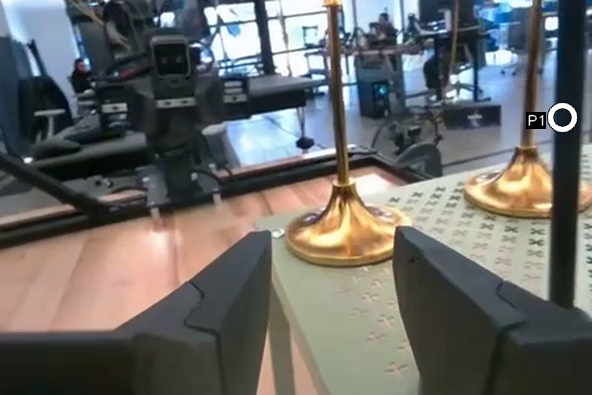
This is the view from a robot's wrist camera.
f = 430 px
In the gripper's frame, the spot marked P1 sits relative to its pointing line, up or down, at 3.5 cm up.
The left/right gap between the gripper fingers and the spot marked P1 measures 4.7 cm to the right.
